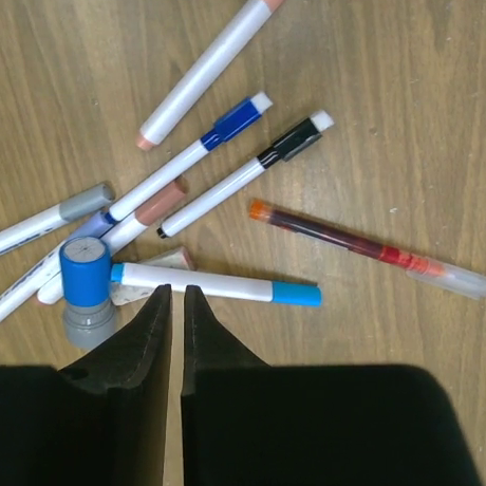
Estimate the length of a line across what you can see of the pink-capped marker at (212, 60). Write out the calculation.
Real size ≈ 1.3 cm
Endpoints: (203, 53), (223, 70)
Size in the image = √((223 - 203)² + (70 - 53)²) = 26 px
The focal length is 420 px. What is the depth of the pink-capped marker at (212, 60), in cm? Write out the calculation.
Distance from the camera = focal length · real size / size in the image = 420 · 1.3 / 26 = 21.0 cm
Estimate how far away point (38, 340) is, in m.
0.289
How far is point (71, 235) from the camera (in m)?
0.249
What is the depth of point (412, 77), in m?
0.204
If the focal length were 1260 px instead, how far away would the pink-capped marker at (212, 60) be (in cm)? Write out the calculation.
Distance from the camera = focal length · real size / size in the image = 1260 · 1.3 / 26 = 63.0 cm
